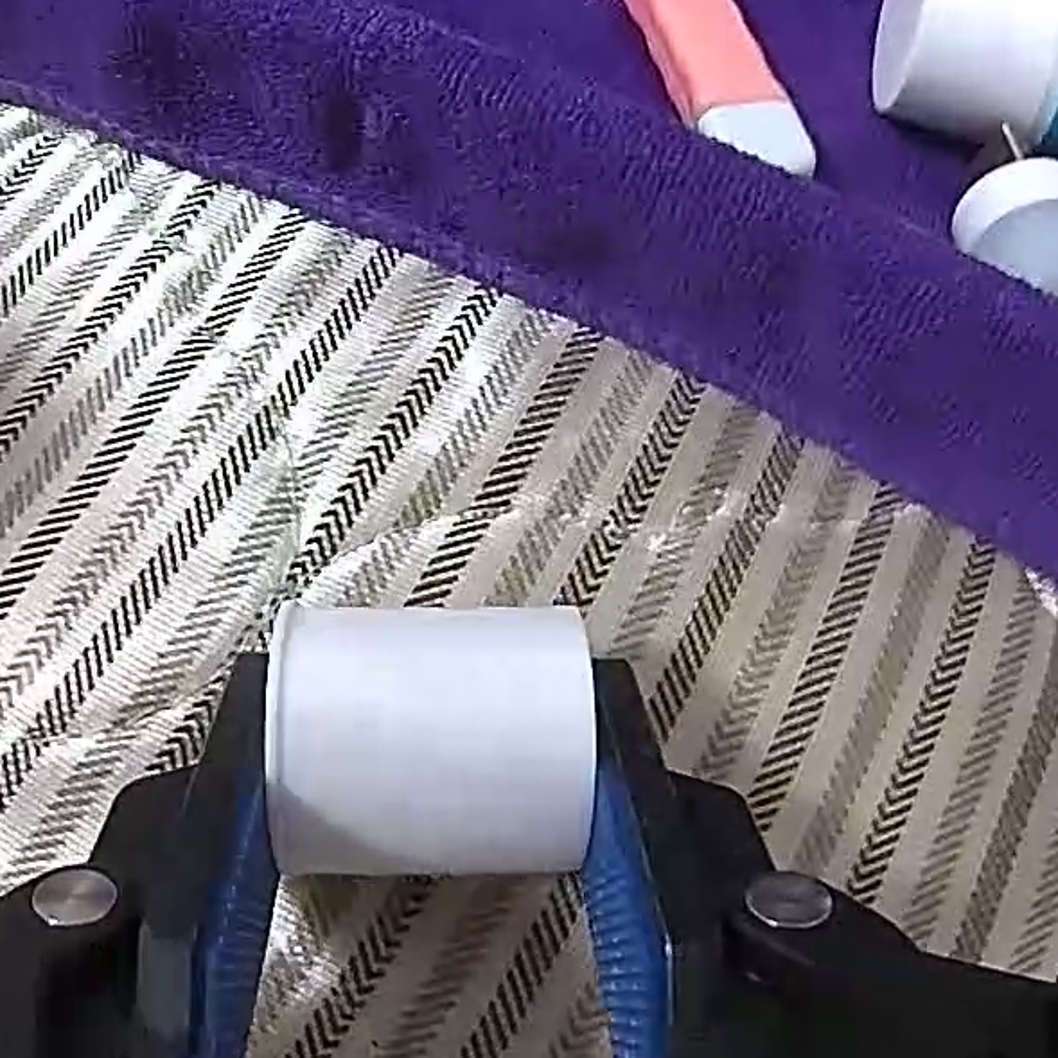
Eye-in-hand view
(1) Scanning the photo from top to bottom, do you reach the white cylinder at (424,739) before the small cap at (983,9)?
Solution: no
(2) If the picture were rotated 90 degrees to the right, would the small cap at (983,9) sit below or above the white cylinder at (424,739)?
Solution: below
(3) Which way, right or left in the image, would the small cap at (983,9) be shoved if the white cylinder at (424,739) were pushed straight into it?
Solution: right
